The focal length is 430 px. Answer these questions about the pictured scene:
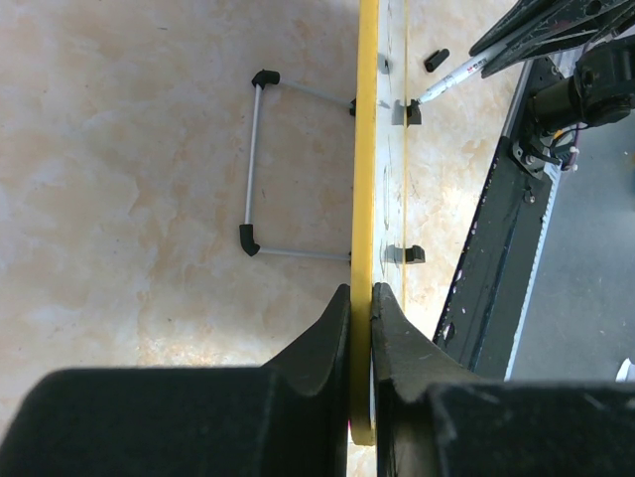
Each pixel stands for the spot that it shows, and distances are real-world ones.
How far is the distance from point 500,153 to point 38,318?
50.4 centimetres

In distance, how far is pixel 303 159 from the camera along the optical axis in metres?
0.385

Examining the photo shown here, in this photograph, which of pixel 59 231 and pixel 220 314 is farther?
pixel 220 314

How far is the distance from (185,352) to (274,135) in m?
0.188

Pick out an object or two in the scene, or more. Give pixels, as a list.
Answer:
- wire stand (253, 169)

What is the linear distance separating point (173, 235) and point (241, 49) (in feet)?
0.549

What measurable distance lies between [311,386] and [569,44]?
323mm

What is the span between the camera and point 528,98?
564mm

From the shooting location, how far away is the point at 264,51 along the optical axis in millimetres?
378

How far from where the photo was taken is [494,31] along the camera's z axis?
275 mm

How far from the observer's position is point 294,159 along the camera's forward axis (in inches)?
15.01

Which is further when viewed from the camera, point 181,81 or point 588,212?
point 588,212

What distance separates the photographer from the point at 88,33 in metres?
0.312

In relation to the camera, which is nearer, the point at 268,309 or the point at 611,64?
the point at 268,309

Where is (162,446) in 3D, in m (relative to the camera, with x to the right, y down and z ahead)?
(-0.011, 0.015, 0.032)

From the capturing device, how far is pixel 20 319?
0.276 meters

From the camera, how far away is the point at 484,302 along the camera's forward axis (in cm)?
48.4

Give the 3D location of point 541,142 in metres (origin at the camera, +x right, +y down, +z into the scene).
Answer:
(0.308, -0.132, 0.559)
